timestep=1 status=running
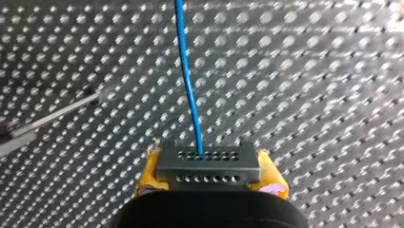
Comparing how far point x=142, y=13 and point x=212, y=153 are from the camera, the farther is point x=142, y=13.
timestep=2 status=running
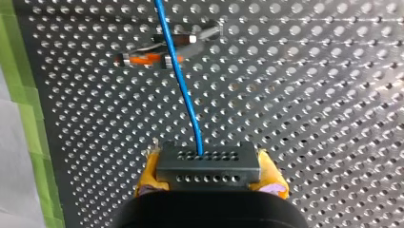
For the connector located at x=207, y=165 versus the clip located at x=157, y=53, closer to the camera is the connector.
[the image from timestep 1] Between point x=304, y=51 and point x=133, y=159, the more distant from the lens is point x=133, y=159.
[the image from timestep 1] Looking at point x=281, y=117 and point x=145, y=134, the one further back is point x=145, y=134.
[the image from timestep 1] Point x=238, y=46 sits 10.3 inches from the camera.
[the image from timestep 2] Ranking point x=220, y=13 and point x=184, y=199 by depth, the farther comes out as point x=220, y=13.
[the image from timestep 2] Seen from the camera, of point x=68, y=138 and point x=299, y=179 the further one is point x=68, y=138.
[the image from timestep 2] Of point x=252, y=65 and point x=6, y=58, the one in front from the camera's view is point x=252, y=65.
